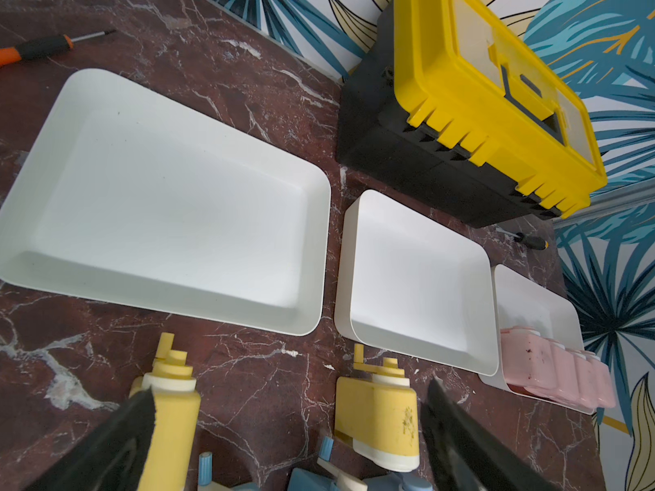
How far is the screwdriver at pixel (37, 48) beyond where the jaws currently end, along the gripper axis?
24.4 centimetres

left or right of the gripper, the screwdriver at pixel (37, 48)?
Left

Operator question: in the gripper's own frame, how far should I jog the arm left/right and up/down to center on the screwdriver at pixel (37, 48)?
Left by 23.2 centimetres and up by 12.6 centimetres

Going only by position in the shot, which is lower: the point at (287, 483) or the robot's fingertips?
The point at (287, 483)

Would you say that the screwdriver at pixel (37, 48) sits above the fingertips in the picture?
Yes

